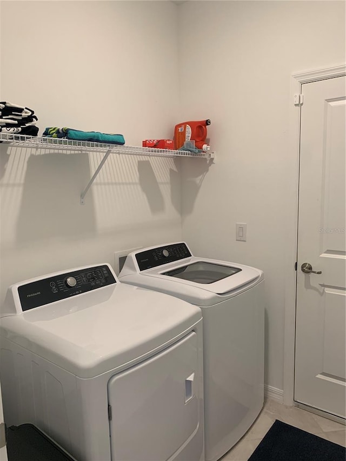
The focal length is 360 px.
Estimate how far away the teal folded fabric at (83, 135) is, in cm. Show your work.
Edge pixels: (44, 131), (125, 141)
Physical size ~ 38.2 cm
Apparent size = sqrt((125 - 44)**2 + (141 - 131)**2) = 82 px
Distance from the camera = focal length * physical size / apparent size = 360 * 38.2 / 82 = 167.7 cm
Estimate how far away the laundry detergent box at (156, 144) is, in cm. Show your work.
Edge pixels: (142, 144), (173, 144)
Physical size ~ 20.3 cm
Apparent size = 173 - 142 = 31 px
Distance from the camera = focal length * physical size / apparent size = 360 * 20.3 / 31 = 235.7 cm
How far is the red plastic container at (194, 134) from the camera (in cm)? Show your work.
Edge pixels: (173, 134), (207, 134)
Physical size ~ 23.2 cm
Apparent size = 207 - 173 = 34 px
Distance from the camera = focal length * physical size / apparent size = 360 * 23.2 / 34 = 245.6 cm
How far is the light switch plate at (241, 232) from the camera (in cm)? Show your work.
Edge pixels: (241, 223), (241, 241)
Physical size ~ 13.0 cm
Apparent size = 241 - 223 = 18 px
Distance from the camera = focal length * physical size / apparent size = 360 * 13.0 / 18 = 260.0 cm
